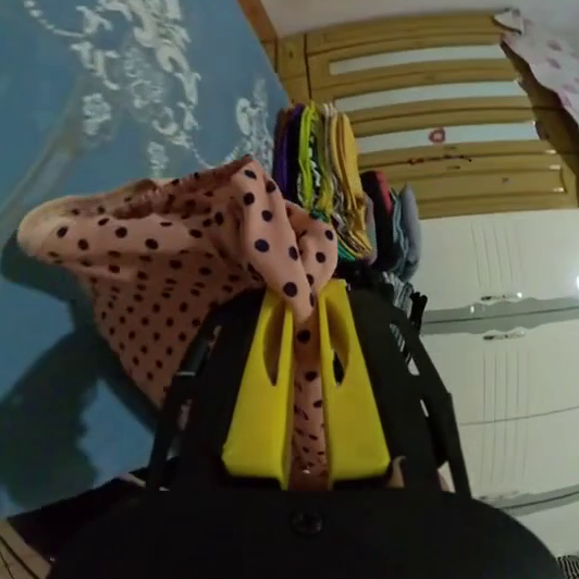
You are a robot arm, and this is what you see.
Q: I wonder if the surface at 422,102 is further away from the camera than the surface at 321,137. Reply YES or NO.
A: YES.
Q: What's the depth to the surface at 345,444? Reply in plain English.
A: It's roughly 0.07 meters from the lens.
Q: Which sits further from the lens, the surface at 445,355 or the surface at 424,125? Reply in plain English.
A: The farther one is the surface at 424,125.
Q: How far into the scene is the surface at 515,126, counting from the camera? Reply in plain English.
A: Roughly 1.55 meters from the viewpoint.
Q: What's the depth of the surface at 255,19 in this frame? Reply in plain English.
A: Its depth is about 2.04 meters.
